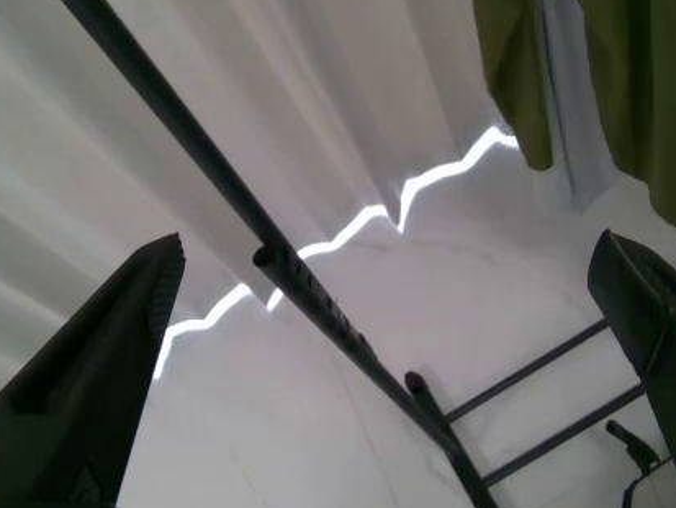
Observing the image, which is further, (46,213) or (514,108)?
(46,213)

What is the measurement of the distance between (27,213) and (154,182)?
0.871 ft

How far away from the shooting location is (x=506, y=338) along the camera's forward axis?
1135 mm

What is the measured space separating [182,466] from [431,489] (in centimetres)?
60.5

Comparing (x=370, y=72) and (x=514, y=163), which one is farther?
(x=514, y=163)

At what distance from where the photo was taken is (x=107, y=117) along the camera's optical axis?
1020 millimetres

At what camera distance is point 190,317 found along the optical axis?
148.1 centimetres

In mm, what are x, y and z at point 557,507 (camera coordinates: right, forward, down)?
(387, 921, 446)

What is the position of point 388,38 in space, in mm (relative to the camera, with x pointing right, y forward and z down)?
(107, 1121, -450)

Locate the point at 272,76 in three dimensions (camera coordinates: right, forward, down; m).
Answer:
(-0.133, 1.101, -0.364)

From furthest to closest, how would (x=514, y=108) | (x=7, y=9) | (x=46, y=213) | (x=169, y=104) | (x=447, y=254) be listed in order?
(x=447, y=254) → (x=46, y=213) → (x=7, y=9) → (x=514, y=108) → (x=169, y=104)

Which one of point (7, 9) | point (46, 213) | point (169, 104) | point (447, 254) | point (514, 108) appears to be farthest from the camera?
point (447, 254)

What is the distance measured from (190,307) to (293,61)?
28.49 inches

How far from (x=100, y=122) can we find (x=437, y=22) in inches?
28.13

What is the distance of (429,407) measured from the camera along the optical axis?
109.9 cm

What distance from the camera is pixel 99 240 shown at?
1.211 m

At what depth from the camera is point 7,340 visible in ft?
4.060

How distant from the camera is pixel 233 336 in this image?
1.425 meters

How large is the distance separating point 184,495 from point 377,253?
744 millimetres

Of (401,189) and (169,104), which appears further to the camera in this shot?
(401,189)

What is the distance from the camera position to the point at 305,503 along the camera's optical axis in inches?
43.30

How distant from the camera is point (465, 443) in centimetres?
104.3

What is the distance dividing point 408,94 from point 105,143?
0.663m
